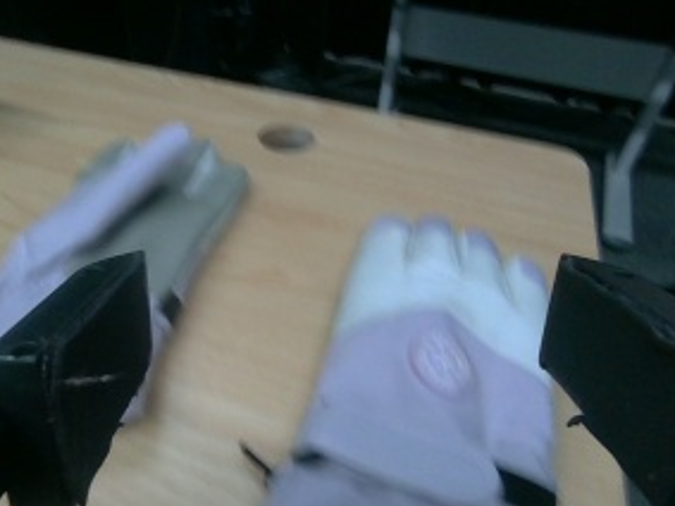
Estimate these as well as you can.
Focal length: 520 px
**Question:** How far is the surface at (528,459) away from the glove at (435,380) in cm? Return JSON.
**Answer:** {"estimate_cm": 4.4}

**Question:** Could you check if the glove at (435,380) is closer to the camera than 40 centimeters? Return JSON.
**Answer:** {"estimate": true}

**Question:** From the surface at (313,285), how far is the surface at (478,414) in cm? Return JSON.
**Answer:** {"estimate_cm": 13.1}

